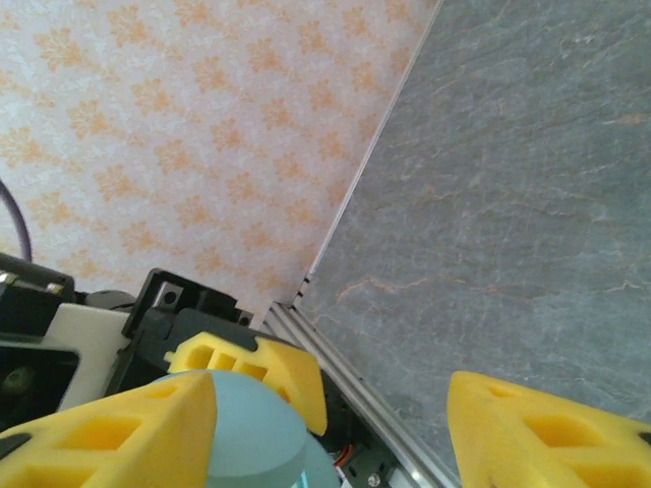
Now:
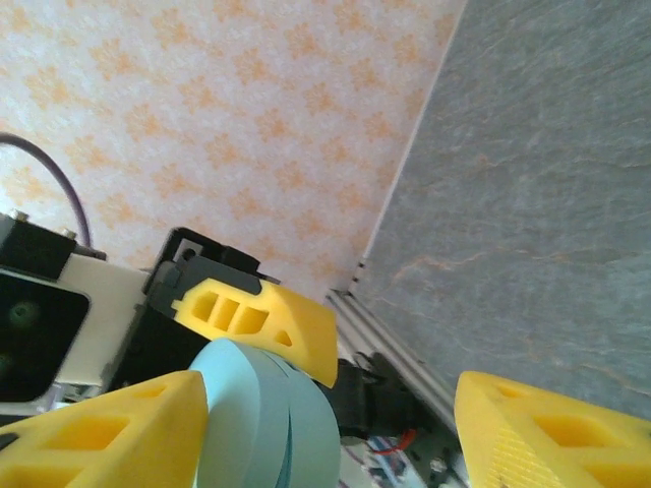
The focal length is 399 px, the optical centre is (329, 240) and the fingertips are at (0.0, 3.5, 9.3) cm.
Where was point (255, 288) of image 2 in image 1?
[251, 345]
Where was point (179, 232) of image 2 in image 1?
[159, 275]
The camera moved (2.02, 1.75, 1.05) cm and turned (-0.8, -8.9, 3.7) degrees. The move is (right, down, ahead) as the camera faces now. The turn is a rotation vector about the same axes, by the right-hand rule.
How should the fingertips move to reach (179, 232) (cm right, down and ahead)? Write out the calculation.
Match in image 1: (159, 275)
Lens distortion: small
With the camera's turn undone = (159, 275) rotated by (0.8, 8.9, -3.7) degrees = (231, 276)
Parallax in x = 231 - 179 = 52 px
Pixels from centre = 231 - 329 = -98 px
Depth = (focal length * move right - pixels from centre * move ahead) / parallax = (399 * 2.02 - (-98) * 1.05) / 52 = (805.98 - (-102.9)) / 52 = 908.88 / 52 = 17.5 cm
Right of the camera = (x - centre x) * depth / focal length = (179 - 329) * 17.5 / 399 = -6.6 cm
Down from the camera = (y - centre y) * depth / focal length = (232 - 240) * 17.5 / 399 = -0.4 cm
From the fingertips = (right, down, depth) - fingertips = (-6.6, -0.4, 17.5) - (0.0, 3.5, 9.3) = (-6.6, -3.9, 8.2) cm
Between the fingers? no
